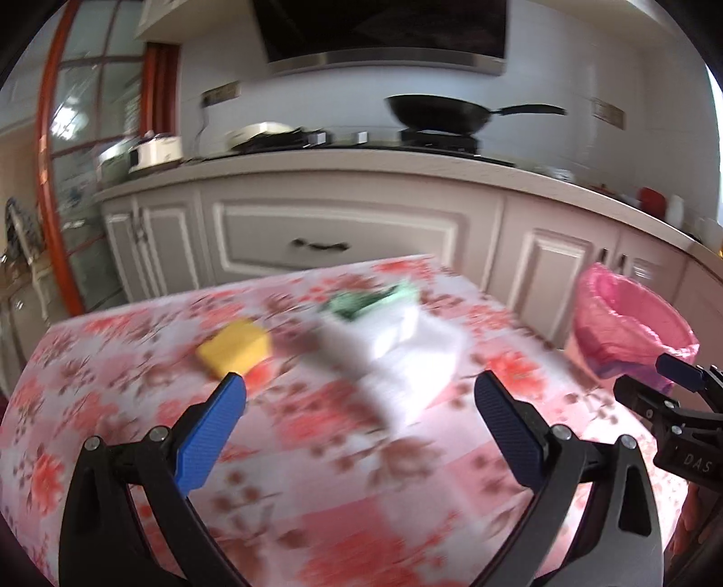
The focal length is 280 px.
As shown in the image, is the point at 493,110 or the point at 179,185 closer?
the point at 179,185

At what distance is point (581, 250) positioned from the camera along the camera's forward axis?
44.0 centimetres

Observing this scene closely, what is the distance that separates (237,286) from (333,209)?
0.261m

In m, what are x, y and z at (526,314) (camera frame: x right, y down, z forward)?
(0.372, 0.040, 0.543)

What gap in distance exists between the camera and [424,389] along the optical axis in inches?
8.79

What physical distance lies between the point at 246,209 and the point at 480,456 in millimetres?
663

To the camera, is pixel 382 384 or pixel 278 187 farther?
pixel 278 187

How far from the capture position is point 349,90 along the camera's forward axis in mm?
865

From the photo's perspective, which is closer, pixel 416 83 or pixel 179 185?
pixel 179 185

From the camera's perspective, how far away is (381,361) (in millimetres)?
232

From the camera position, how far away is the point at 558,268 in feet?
1.543

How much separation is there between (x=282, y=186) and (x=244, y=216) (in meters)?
0.142

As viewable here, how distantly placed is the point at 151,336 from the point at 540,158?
1.222 m

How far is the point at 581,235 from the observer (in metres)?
0.422

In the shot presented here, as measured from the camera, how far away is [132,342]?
275 mm

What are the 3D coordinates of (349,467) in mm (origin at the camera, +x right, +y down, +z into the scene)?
(-8, 126, 178)

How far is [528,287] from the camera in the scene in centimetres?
51.4

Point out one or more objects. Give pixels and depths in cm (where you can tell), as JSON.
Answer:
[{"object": "yellow block", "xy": [235, 348], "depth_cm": 24.3}, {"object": "pink bag", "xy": [628, 325]}, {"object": "floral pink cloth", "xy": [316, 452], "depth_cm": 18.9}, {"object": "black pan", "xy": [438, 111], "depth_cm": 54.4}]
